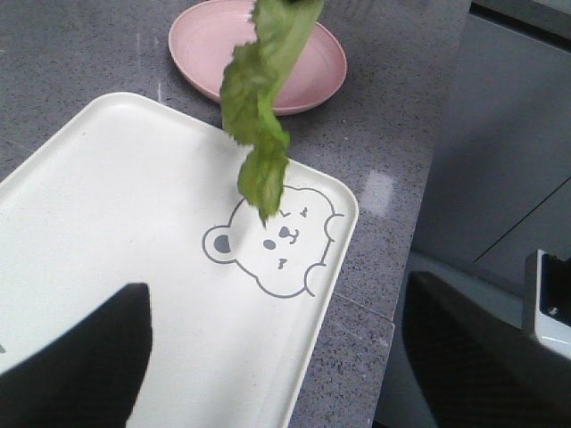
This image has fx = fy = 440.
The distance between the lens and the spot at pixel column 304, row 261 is 36 centimeters.
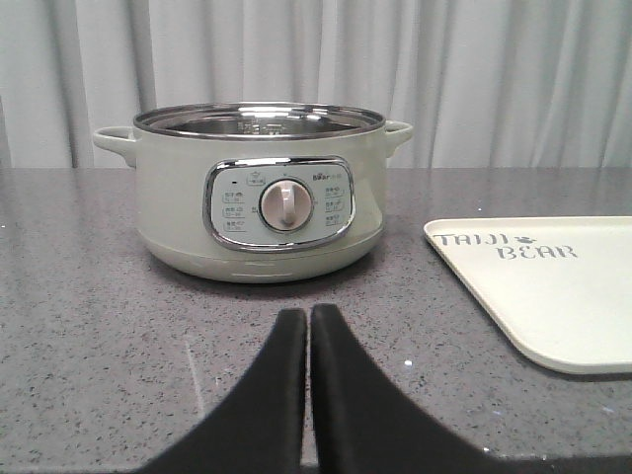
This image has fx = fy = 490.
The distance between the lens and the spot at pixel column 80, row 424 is 27 centimeters.
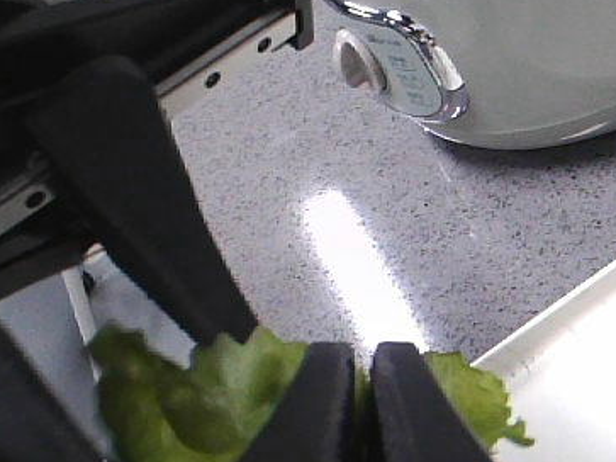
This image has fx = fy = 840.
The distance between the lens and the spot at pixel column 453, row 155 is 49 centimeters.
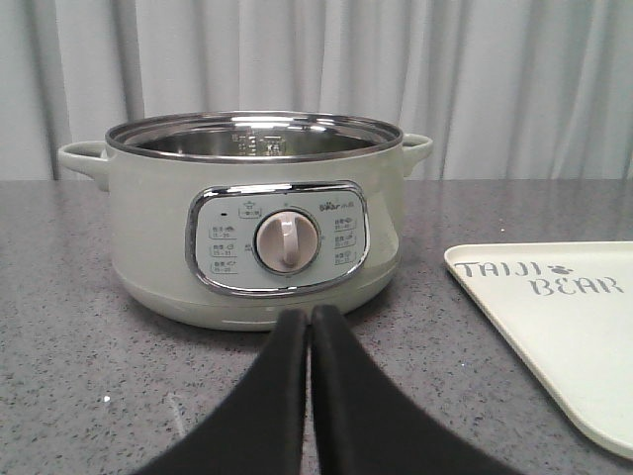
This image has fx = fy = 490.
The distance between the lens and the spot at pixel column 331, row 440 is 7 centimeters.
